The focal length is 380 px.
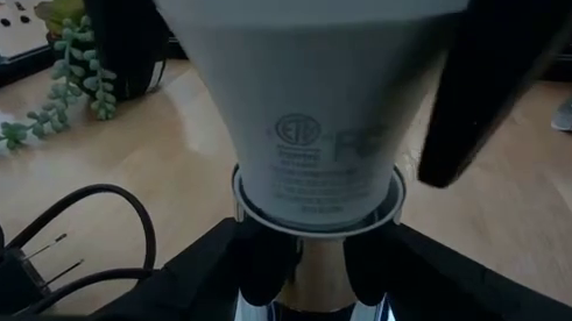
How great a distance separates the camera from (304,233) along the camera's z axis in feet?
0.27

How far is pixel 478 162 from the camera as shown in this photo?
0.24m

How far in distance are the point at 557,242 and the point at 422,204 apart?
0.204ft

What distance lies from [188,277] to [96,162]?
216mm

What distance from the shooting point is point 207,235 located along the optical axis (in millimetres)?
92

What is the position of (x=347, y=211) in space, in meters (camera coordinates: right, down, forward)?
(0.013, 0.011, 0.081)

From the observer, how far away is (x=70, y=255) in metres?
0.18

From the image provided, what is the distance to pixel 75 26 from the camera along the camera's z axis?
29.2 centimetres

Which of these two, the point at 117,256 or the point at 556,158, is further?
the point at 556,158

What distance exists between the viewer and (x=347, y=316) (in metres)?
0.10

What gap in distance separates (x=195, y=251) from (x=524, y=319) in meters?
0.06

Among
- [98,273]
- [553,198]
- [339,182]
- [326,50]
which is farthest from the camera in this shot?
[553,198]

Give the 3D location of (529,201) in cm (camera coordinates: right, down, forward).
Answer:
(13.2, 2.2, 20.6)

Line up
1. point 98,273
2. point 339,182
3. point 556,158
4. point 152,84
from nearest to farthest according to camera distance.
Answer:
1. point 339,182
2. point 98,273
3. point 556,158
4. point 152,84

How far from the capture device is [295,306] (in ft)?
0.31

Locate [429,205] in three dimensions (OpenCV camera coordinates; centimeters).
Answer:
(7.6, 2.4, 20.3)

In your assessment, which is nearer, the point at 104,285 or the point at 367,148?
the point at 367,148

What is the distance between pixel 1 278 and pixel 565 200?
0.922 ft

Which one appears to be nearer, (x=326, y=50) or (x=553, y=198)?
(x=326, y=50)

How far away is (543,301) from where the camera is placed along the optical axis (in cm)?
6.2

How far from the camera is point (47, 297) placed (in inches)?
5.97

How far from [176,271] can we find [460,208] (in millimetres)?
172

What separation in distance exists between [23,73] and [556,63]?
0.53 m
